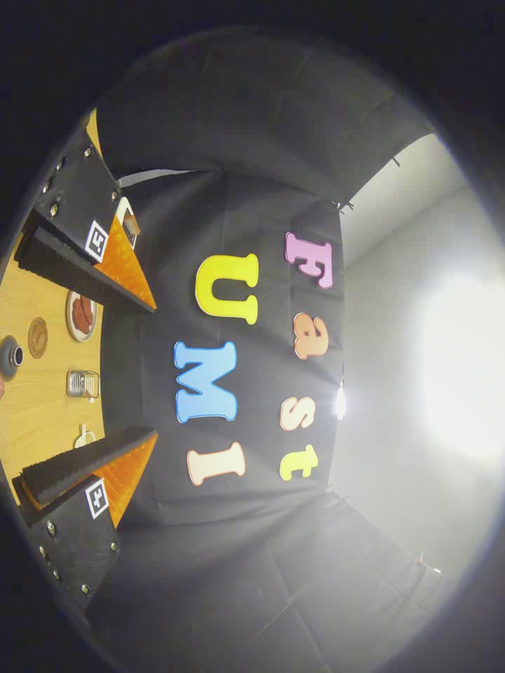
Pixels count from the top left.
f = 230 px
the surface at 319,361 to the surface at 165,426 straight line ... 0.877 metres
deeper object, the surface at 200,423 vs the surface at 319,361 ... the surface at 319,361
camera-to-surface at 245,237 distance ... 1.019 metres
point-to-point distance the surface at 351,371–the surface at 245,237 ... 2.422 metres
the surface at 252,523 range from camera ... 0.774 metres
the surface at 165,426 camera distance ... 0.771 metres
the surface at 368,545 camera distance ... 0.562 metres
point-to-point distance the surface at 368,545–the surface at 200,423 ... 1.070 metres
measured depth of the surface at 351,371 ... 2.704 metres
